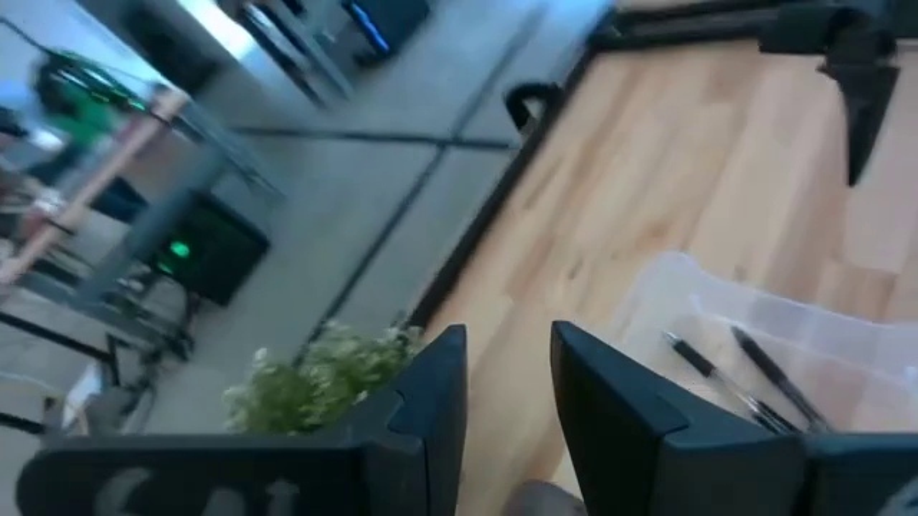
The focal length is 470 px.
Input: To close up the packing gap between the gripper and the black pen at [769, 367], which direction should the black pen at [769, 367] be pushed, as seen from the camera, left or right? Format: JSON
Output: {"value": "left"}
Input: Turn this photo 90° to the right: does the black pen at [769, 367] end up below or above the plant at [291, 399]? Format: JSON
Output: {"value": "below"}
